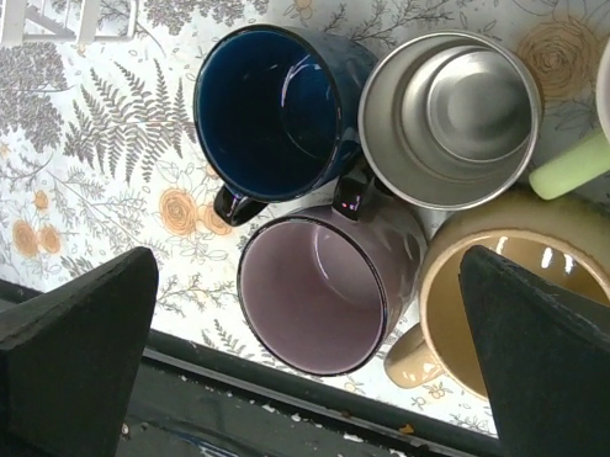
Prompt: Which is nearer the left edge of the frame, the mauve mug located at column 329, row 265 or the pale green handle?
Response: the mauve mug

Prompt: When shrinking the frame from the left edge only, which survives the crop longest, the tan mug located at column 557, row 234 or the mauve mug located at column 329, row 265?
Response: the tan mug

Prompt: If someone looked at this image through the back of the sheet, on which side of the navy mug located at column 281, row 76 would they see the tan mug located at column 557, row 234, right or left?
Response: left

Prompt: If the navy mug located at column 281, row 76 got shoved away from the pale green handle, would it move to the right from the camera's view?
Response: no

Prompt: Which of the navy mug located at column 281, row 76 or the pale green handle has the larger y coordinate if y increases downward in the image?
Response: the pale green handle

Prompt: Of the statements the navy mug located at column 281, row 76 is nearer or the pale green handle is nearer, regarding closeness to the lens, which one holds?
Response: the pale green handle is nearer

